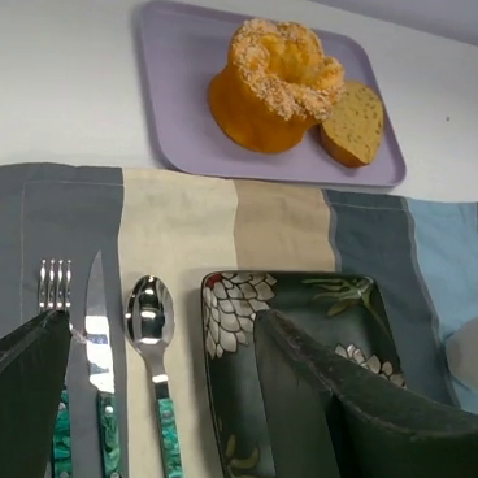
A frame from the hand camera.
In relation to the cutlery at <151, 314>, is the dark floral plate at <338, 307> right or left in the image?
A) left
B) right

B

After the gripper moves 4in in its pointing direction, are the fingertips beyond the point level with the dark floral plate at <338, 307>?
A) No
B) Yes

A

